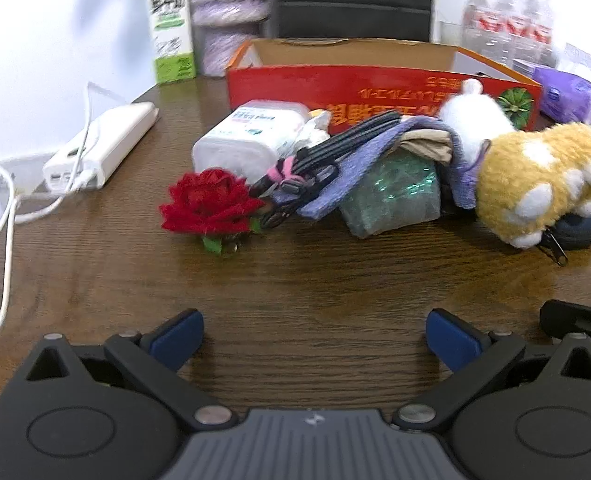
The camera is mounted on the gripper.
camera to the spot at [497, 367] distance pls
Measure in millimetres. Leave out the unit. -> 70
Let me know whether the spot at [258, 132] is farther from the camera than 330 millimeters. True or false? -> false
Estimate depth: the spot at [103, 292]. Measure in millimetres. Leave out the unit. -> 175
How far back from the lens is the spot at [199, 41] in millimetres? Leave out the unit. -> 517
What's the depth to the spot at [357, 365] in millimetres? Leave out the unit. -> 140
Camera-to-spot at [503, 263] range in millimetres? Leave out the unit. -> 178
